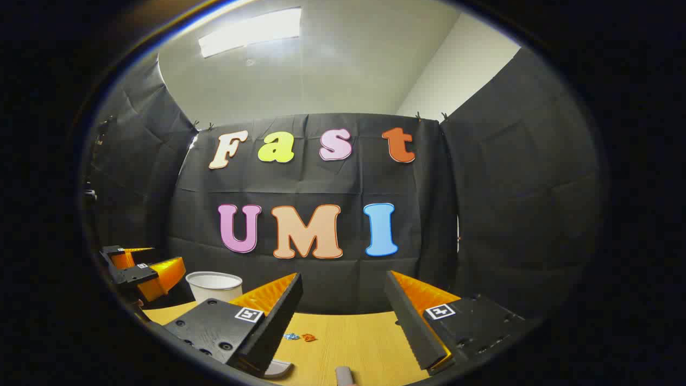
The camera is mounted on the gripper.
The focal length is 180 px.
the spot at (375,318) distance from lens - 22.8in
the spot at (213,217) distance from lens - 30.7in
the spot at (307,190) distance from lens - 33.2in
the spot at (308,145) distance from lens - 37.0in
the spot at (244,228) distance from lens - 30.4in
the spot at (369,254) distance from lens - 29.8in
